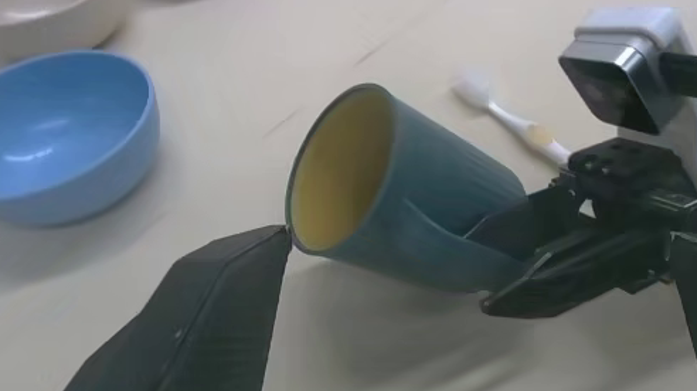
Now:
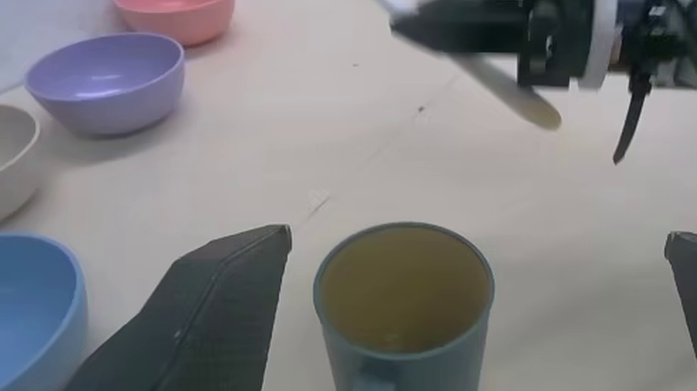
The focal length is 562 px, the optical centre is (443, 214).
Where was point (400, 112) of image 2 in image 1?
out of view
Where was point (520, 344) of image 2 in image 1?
hidden
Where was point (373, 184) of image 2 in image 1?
[424, 39]
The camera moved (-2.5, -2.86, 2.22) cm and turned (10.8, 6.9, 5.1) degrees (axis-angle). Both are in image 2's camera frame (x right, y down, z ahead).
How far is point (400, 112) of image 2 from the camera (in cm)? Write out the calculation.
Match in image 1: out of view, so can't triangulate
Estimated depth: about 53.9 cm
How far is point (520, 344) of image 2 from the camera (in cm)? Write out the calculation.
Match in image 1: hidden, so can't triangulate
Estimated depth: about 33.6 cm
